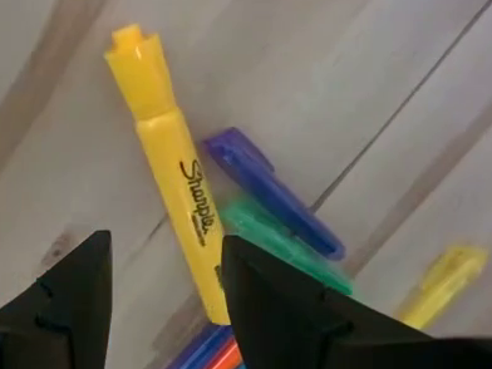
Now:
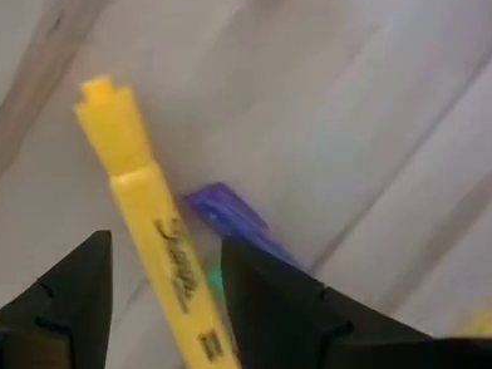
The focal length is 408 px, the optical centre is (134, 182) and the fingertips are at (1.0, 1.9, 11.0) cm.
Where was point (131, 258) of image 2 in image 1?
[153, 196]
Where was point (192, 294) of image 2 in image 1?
[208, 229]
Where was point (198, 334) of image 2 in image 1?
[212, 265]
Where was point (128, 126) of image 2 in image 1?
[155, 73]
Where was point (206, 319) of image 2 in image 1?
[218, 254]
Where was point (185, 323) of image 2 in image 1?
[200, 255]
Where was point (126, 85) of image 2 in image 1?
[154, 33]
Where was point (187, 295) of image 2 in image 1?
[204, 229]
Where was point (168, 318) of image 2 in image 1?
[185, 250]
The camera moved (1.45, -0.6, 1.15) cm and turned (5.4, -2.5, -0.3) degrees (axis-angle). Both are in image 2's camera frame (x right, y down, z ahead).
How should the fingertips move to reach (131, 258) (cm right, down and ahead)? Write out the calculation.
Match in image 1: (153, 196)
Lens distortion: small
Without the rotation = (153, 196) rotated by (-5.4, 2.5, 0.3) degrees = (171, 235)
Disparity in x = 171 − 131 = 40 px
Pixels from centre = 171 − 134 = 37 px
Depth = (focal length × move right − pixels from centre × move ahead) / disparity = (408 × 1.45 − 37 × 1.15) / 40 = (591.6 − 42.55) / 40 = 549.05 / 40 = 13.7 cm
Right of the camera = (x − centre x) × depth / focal length = (131 − 134) × 13.7 / 408 = -0.1 cm
Down from the camera = (y − centre y) × depth / focal length = (258 − 182) × 13.7 / 408 = 2.6 cm
From the fingertips = (right, down, depth) − fingertips = (-0.1, 2.6, 13.7) − (1.0, 1.9, 11.0) = (-1.1, 0.7, 2.7) cm
Between the fingers? no
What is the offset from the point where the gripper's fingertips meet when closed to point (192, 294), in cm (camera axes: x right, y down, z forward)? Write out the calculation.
Match in image 1: (208, 229)
Lens distortion: small
Without the rotation = (208, 229) rotated by (-5.4, 2.5, 0.3) degrees = (228, 270)
Disparity in x = 228 − 192 = 36 px
Pixels from centre = 228 − 134 = 94 px
Depth = (focal length × move right − pixels from centre × move ahead) / disparity = (408 × 1.45 − 94 × 1.15) / 36 = (591.6 − 108.1) / 36 = 483.5 / 36 = 13.4 cm
Right of the camera = (x − centre x) × depth / focal length = (192 − 134) × 13.4 / 408 = 1.9 cm
Down from the camera = (y − centre y) × depth / focal length = (294 − 182) × 13.4 / 408 = 3.7 cm
From the fingertips = (right, down, depth) − fingertips = (1.9, 3.7, 13.4) − (1.0, 1.9, 11.0) = (0.9, 1.8, 2.4) cm
Between the fingers? no
